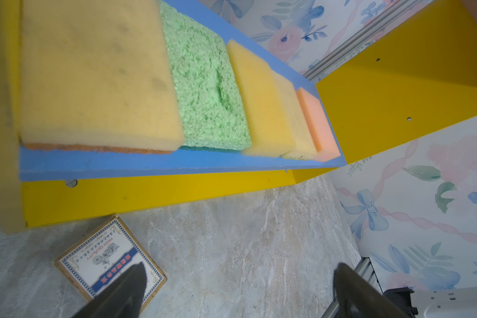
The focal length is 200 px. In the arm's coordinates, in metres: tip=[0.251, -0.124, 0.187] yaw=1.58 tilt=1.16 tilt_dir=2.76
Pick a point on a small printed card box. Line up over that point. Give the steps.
Small printed card box: pixel (93, 263)
Spot straight below the gripper: (126, 285)
Offset right in the picture ≈ -0.039 m
Offset up in the picture ≈ 0.015 m
Picture right, in the arm's axes = (cos(yaw), sin(yaw)) = (cos(1.58), sin(1.58)) = (-0.009, 1.000)
Picture up, in the arm's axes = (-sin(yaw), cos(yaw)) = (-1.000, -0.009)
Move = offset right × picture right + offset up × picture up = -0.039 × (-0.009, 1.000) + 0.015 × (-1.000, -0.009) = (-0.015, -0.039) m
Target = tip + move = (0.251, -0.124) + (-0.015, -0.039) = (0.236, -0.163) m
Distance to move = √((-0.015)² + (-0.039)²) = 0.042 m
Lined up already (within 0.02 m)? 0.042 ≥ 0.02, so no
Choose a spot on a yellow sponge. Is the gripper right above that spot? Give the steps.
Yellow sponge: pixel (268, 120)
Spot straight below the gripper: (126, 285)
Offset right in the picture ≈ 0.048 m
Offset up in the picture ≈ 0.129 m
Picture right, in the arm's axes = (cos(yaw), sin(yaw)) = (cos(1.58), sin(1.58)) = (-0.009, 1.000)
Picture up, in the arm's axes = (-sin(yaw), cos(yaw)) = (-1.000, -0.009)
Move = offset right × picture right + offset up × picture up = 0.048 × (-0.009, 1.000) + 0.129 × (-1.000, -0.009) = (-0.129, 0.047) m
Target = tip + move = (0.251, -0.124) + (-0.129, 0.047) = (0.122, -0.077) m
Distance to move = √((-0.129)² + 0.047²) = 0.137 m
Lined up (within 0.02 m)? 0.137 ≥ 0.02, so no
